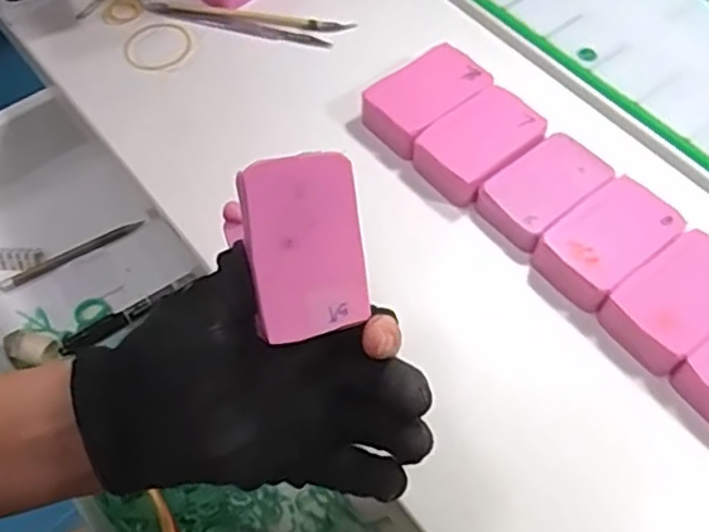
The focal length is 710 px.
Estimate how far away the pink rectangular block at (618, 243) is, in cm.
37.7
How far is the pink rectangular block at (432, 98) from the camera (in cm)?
43.3
